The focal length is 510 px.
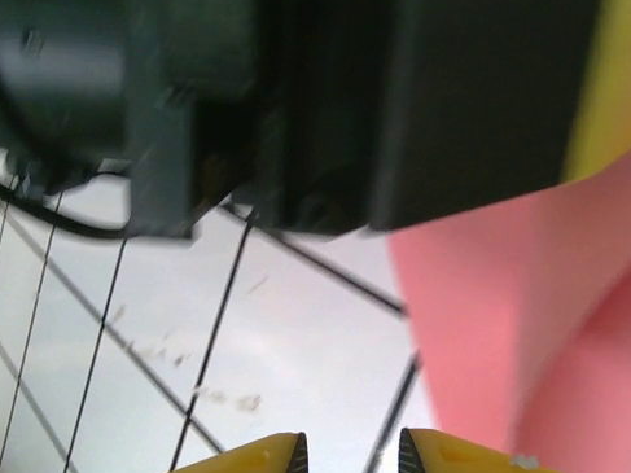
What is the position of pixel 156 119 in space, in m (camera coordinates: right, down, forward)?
(-0.023, -0.017, 0.076)

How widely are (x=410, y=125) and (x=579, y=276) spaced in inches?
3.17

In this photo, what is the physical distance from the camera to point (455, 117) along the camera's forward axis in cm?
8.3

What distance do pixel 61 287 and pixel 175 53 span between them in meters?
0.33

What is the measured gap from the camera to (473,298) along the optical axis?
0.503ft

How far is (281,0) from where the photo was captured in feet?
0.27

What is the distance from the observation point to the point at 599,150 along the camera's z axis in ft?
0.29

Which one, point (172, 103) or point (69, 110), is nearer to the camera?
point (172, 103)

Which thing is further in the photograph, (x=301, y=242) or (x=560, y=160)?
(x=301, y=242)

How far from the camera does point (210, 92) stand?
75 mm

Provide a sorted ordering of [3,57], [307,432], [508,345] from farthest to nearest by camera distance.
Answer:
[307,432] → [508,345] → [3,57]

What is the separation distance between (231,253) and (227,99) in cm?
16.3

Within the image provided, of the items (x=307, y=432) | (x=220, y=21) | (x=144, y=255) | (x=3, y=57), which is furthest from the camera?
(x=144, y=255)

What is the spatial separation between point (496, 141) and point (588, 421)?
88mm

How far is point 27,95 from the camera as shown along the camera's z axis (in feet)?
0.33

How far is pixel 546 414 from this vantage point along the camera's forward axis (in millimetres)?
135

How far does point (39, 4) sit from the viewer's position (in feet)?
0.30

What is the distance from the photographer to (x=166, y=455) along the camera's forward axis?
0.26 metres

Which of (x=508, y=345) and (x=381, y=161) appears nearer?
(x=381, y=161)

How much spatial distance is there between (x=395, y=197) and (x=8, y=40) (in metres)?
0.07

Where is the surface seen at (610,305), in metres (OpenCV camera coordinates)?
(0.077, 0.018, 0.127)

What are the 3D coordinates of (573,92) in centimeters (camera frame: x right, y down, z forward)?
(4.3, -2.4, 8.3)

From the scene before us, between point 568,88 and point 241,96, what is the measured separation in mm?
53
